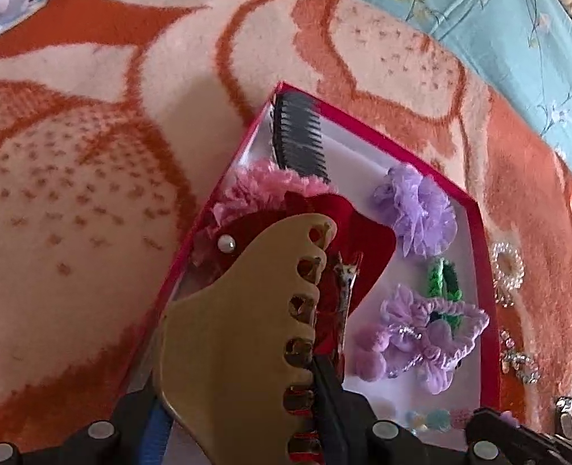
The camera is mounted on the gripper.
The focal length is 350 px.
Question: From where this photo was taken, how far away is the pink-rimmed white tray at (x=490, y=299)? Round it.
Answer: 23 cm

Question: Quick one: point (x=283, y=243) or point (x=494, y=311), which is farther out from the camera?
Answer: Point (x=494, y=311)

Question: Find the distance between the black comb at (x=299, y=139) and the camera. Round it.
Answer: 25 cm

